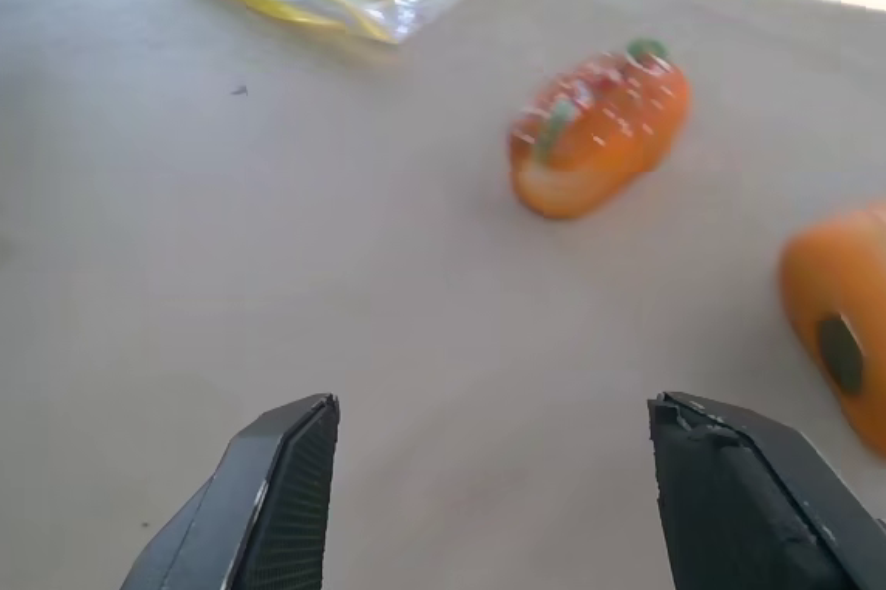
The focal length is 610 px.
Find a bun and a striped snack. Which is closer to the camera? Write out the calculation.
Bun: at (863, 324), depth ≈ 15.4 cm
Striped snack: at (595, 124), depth ≈ 19.6 cm
Comparison: 15.4 < 19.6
Closer to the camera: bun
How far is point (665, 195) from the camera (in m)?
0.229
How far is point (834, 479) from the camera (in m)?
0.067
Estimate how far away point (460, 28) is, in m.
0.306
